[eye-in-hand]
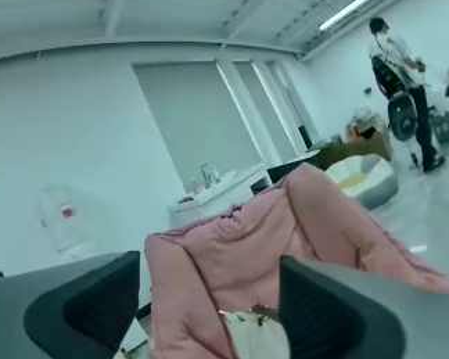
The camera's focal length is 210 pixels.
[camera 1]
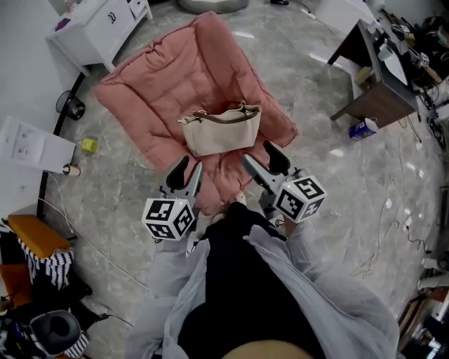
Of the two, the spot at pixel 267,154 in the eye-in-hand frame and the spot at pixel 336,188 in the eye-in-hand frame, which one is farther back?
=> The spot at pixel 267,154 in the eye-in-hand frame.
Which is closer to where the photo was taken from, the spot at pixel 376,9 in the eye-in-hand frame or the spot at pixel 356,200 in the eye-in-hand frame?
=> The spot at pixel 356,200 in the eye-in-hand frame.
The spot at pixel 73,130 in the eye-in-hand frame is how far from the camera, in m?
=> Approximately 1.56 m.
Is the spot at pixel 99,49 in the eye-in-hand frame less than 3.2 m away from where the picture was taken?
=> Yes.
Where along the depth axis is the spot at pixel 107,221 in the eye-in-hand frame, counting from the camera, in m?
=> Approximately 1.61 m.
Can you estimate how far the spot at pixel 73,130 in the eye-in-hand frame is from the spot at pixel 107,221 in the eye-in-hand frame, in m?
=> Approximately 0.86 m.
